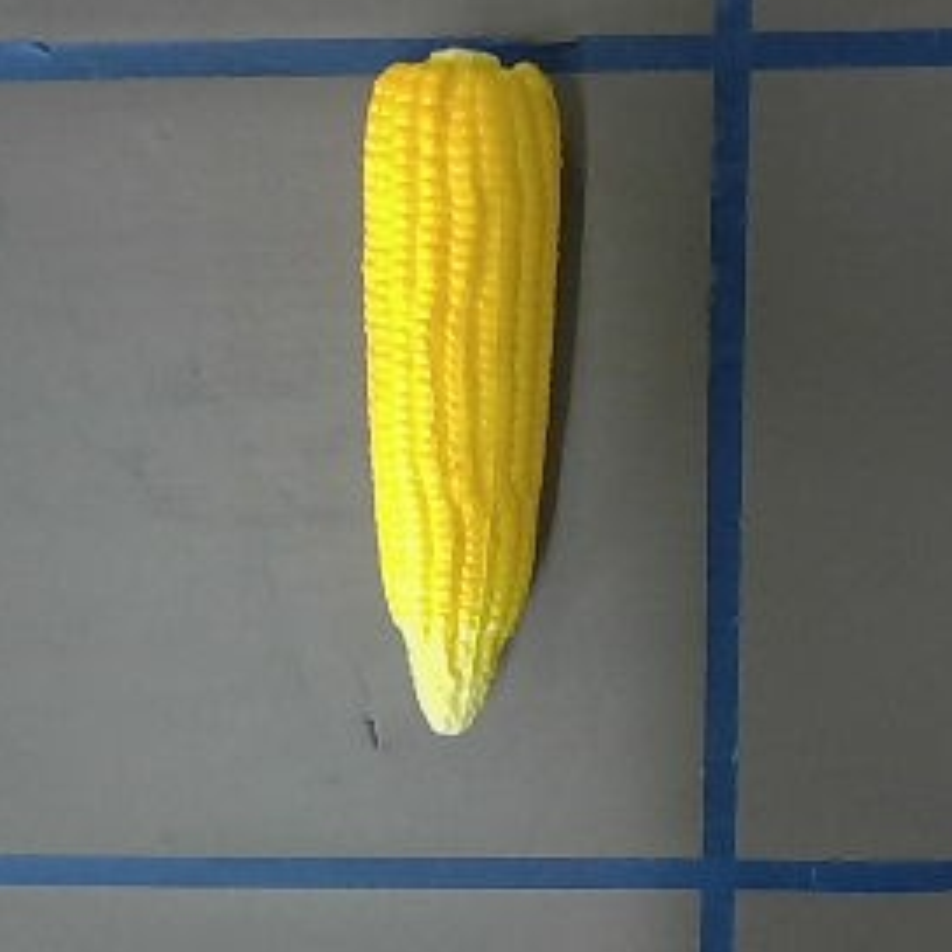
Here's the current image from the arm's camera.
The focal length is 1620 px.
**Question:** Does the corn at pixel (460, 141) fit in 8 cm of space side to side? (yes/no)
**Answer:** Yes

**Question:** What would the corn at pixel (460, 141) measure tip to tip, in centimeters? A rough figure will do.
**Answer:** Roughly 18 cm

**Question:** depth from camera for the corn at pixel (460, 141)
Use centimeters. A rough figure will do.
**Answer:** Roughly 40 cm

